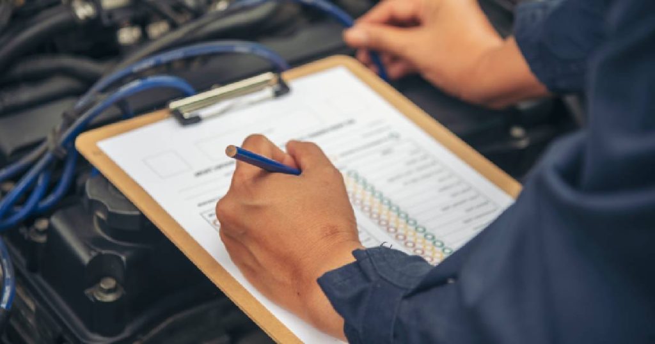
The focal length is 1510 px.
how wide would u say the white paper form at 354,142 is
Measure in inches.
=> 7.7 in.
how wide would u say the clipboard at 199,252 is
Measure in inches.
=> 9.2 in.
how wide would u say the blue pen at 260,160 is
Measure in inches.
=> 0.3 in.
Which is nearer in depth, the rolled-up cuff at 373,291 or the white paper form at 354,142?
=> The rolled-up cuff.
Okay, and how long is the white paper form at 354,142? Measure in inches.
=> 11.8 in.
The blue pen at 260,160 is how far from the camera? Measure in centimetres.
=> 99.3 cm.
